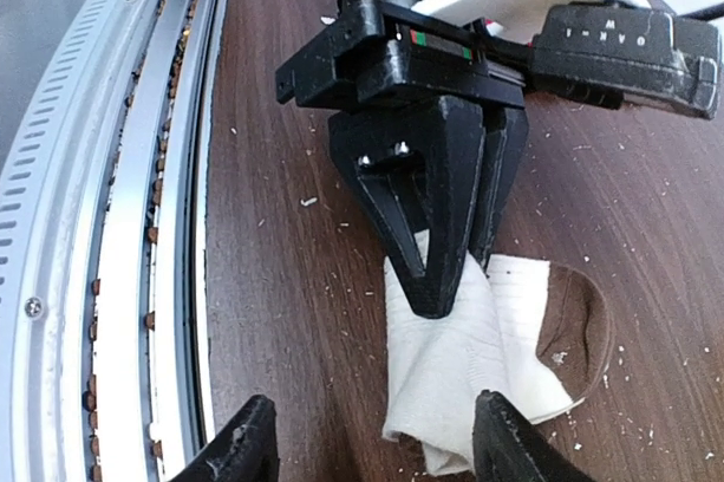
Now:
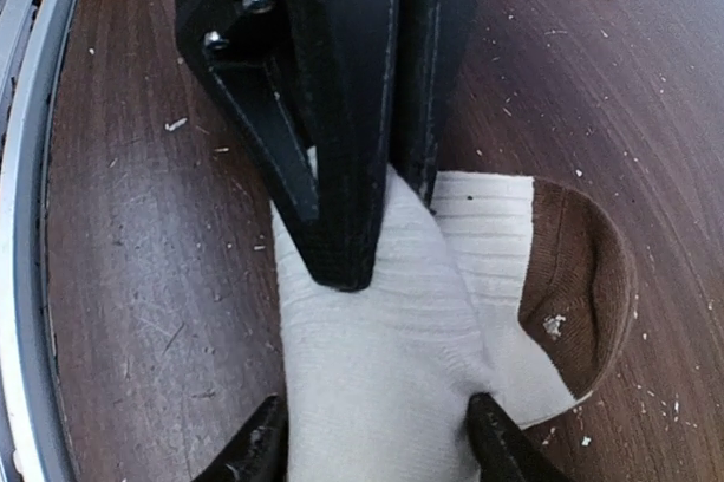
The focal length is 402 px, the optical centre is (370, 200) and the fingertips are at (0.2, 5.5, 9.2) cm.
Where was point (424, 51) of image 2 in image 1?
[491, 185]
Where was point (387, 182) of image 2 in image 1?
[465, 258]
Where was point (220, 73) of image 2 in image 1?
[364, 182]
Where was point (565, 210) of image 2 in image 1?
[569, 284]
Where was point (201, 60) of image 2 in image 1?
[352, 171]
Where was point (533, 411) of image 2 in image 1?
[540, 411]
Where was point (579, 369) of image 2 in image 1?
[575, 383]
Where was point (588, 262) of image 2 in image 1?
[583, 318]
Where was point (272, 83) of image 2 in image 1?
[392, 189]
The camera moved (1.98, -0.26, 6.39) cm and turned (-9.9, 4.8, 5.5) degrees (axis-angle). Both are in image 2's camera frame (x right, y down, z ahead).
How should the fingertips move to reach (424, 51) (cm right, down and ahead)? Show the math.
Match in image 1: (491, 185)
Lens distortion: too large to triangulate
Estimated depth: about 7.6 cm
Right of the camera: about 1.1 cm
Down from the camera: about -3.0 cm
Offset = (right, down, depth) - fingertips = (1.1, -3.0, 7.6) - (0.2, 5.5, 9.2) = (0.9, -8.5, -1.6) cm
Would closing now pinch that exact spot? no
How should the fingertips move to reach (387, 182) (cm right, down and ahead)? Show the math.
Match in image 1: (465, 258)
Lens distortion: too large to triangulate
Estimated depth: about 8.2 cm
Right of the camera = (x - centre x) * depth / focal length = (387 - 370) * 8.2 / 402 = 0.3 cm
Down from the camera = (y - centre y) * depth / focal length = (182 - 200) * 8.2 / 402 = -0.4 cm
Offset = (right, down, depth) - fingertips = (0.3, -0.4, 8.2) - (0.2, 5.5, 9.2) = (0.1, -5.9, -1.0) cm
Would closing now pinch that exact spot? no
